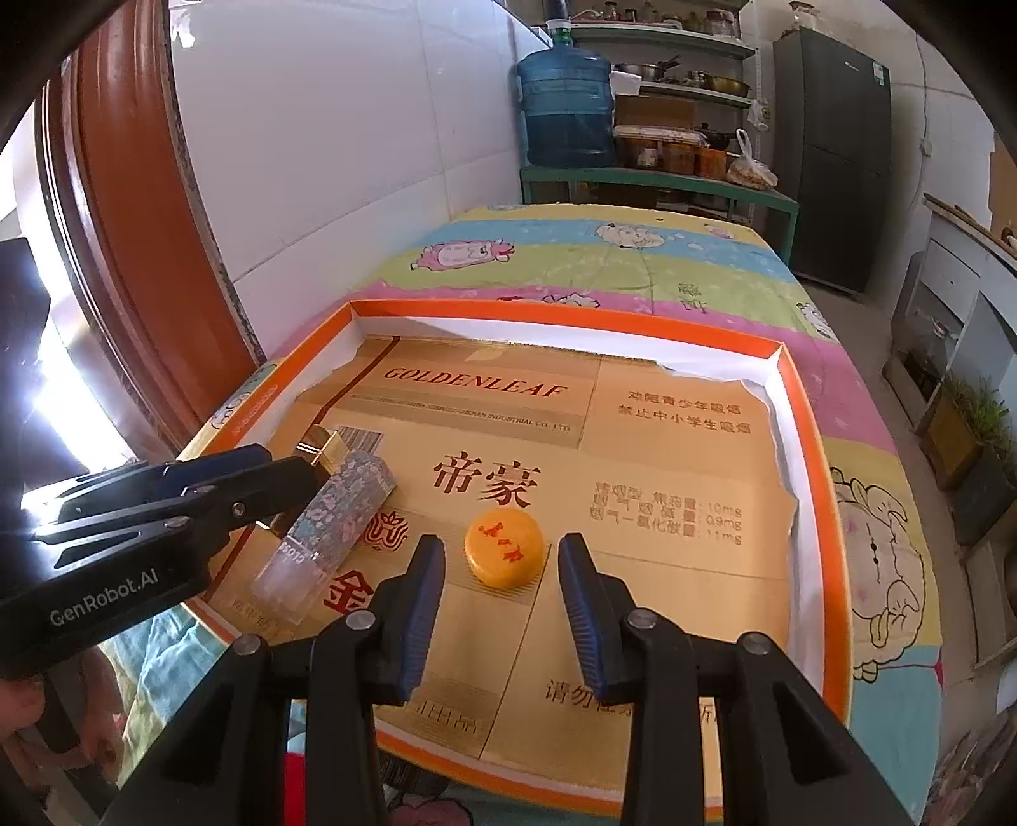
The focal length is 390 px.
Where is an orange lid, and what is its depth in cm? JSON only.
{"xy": [506, 548], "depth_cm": 13.7}
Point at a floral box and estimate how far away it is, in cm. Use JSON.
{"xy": [337, 513], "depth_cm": 14.6}
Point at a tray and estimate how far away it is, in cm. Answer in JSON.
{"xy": [807, 445], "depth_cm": 14.0}
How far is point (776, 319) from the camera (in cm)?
26.3
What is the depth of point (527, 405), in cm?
20.6
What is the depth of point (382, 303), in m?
0.258
